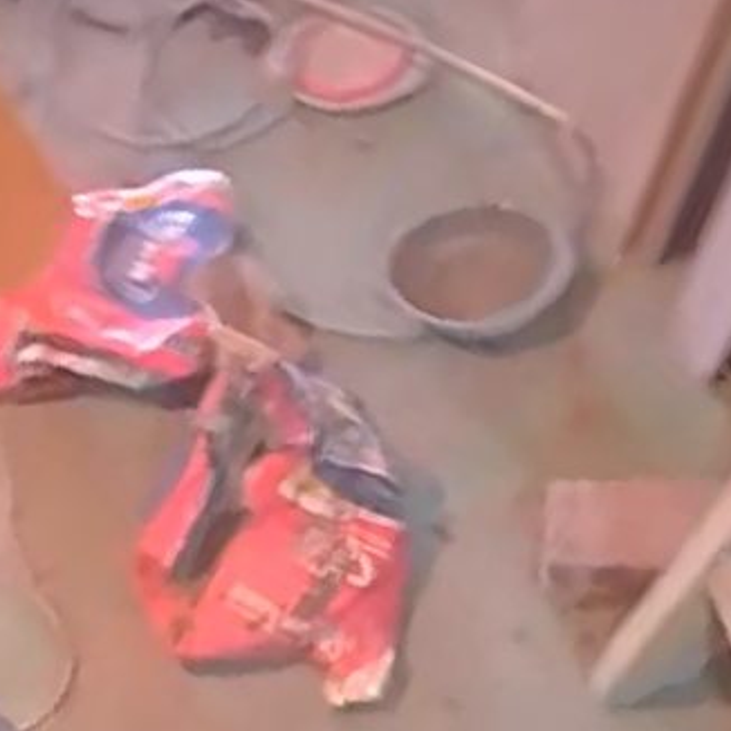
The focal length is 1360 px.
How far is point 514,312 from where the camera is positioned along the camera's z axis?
1.626 metres

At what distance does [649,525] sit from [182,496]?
50.2 centimetres

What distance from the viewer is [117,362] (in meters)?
1.572

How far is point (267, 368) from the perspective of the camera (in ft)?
4.741

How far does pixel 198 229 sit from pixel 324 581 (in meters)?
0.502

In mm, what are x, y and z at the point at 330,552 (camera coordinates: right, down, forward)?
(-36, 197, 1424)

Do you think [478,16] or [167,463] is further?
[478,16]

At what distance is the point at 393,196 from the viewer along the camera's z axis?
1892 millimetres

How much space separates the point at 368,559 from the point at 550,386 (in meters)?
0.303

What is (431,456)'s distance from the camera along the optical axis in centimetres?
156.2

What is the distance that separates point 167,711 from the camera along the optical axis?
141.3cm

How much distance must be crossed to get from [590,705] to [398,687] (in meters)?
0.199

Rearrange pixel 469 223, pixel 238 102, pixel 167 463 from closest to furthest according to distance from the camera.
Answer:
pixel 167 463 → pixel 469 223 → pixel 238 102

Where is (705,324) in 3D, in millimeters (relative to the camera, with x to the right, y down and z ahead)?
(565, -69, 2259)

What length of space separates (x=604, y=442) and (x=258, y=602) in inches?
16.19

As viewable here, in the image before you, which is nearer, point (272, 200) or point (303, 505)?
point (303, 505)

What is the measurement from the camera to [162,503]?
150.5cm

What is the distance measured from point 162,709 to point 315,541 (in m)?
0.236

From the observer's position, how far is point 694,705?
1354mm

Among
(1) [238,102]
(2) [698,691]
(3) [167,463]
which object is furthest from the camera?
(1) [238,102]

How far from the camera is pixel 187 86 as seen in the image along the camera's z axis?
2.053 m

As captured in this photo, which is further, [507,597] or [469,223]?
[469,223]

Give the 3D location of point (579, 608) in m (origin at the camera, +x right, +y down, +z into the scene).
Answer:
(0.227, 0.258, 1.431)
